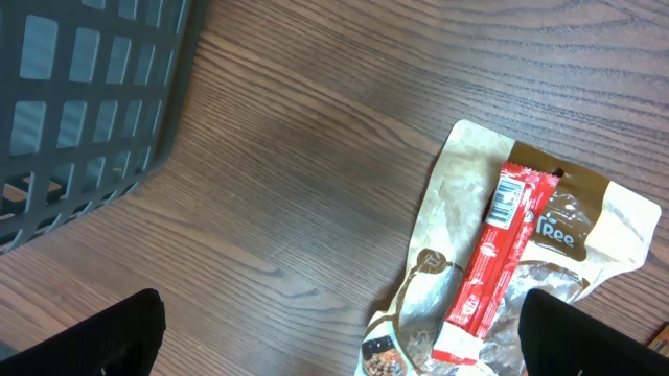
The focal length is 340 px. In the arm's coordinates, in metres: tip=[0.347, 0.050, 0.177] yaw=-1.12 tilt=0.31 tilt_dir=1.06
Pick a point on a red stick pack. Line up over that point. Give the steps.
Red stick pack: pixel (526, 186)
Going straight down, the gripper lands at: (376, 186)
Error right in the picture ≈ 0.097 m
Error up in the picture ≈ 0.012 m
Picture right, in the arm's axes = (cos(yaw), sin(yaw)) = (cos(-1.12), sin(-1.12)) = (0.436, -0.900)
Picture up, in the arm's axes = (-sin(yaw), cos(yaw)) = (0.900, 0.436)
Move = error right × picture right + error up × picture up = 0.097 × (0.436, -0.900) + 0.012 × (0.900, 0.436) = (0.053, -0.082) m
Target = tip + move = (0.347, 0.050) + (0.053, -0.082) = (0.400, -0.032) m
Length of the move = √(0.053² + (-0.082)²) = 0.098 m
Lined up before the move (within 0.02 m)? 0.098 ≥ 0.02, so no
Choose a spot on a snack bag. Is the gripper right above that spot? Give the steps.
Snack bag: pixel (589, 243)
Going straight down, the gripper lands at: (376, 186)
Error right in the picture ≈ 0.146 m
Error up in the picture ≈ -0.029 m
Picture right, in the arm's axes = (cos(yaw), sin(yaw)) = (cos(-1.12), sin(-1.12)) = (0.436, -0.900)
Picture up, in the arm's axes = (-sin(yaw), cos(yaw)) = (0.900, 0.436)
Move = error right × picture right + error up × picture up = 0.146 × (0.436, -0.900) + (-0.029) × (0.900, 0.436) = (0.038, -0.144) m
Target = tip + move = (0.347, 0.050) + (0.038, -0.144) = (0.385, -0.094) m
Length of the move = √(0.038² + (-0.144)²) = 0.149 m
Lined up (within 0.02 m)? 0.149 ≥ 0.02, so no
